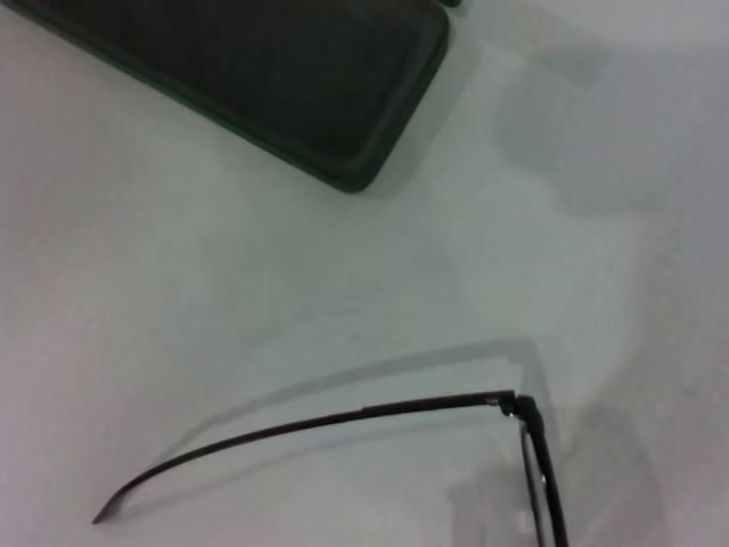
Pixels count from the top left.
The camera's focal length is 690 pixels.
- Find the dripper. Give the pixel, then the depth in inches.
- I can't spot any dripper.
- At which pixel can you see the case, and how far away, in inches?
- x=286, y=80, 8.3 inches
